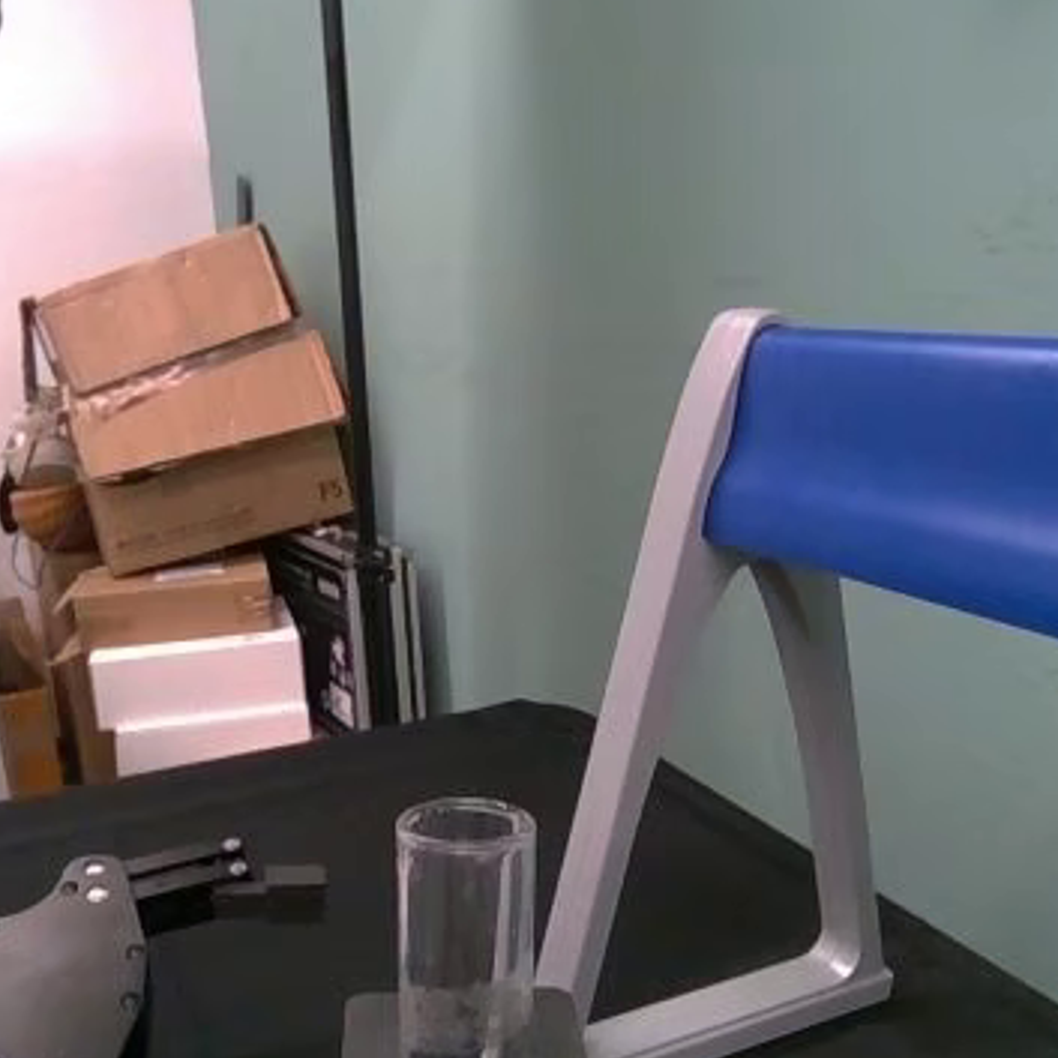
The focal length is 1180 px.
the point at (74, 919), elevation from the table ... 0.123 m
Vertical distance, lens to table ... 0.292 m
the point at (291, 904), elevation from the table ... 0.112 m
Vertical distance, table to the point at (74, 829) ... 0.000 m
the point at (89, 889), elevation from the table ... 0.126 m
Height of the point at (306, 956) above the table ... 0.000 m
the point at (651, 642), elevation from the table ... 0.173 m
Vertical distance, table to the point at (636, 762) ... 0.133 m
